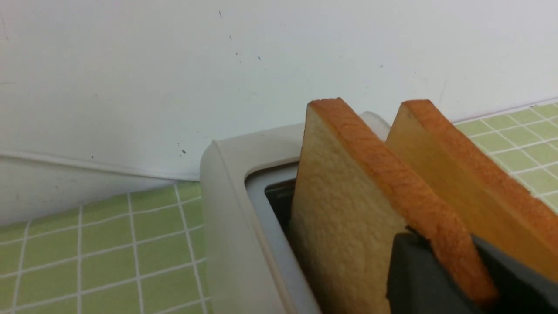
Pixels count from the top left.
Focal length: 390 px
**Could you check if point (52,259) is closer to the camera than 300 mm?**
Nope

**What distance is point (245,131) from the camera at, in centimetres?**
46.6 cm

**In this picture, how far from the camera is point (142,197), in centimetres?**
45.0 cm

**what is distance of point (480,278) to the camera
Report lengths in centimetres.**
9.3 cm

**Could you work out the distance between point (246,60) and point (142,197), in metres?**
0.193 m

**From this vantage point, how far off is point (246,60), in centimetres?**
41.0 cm

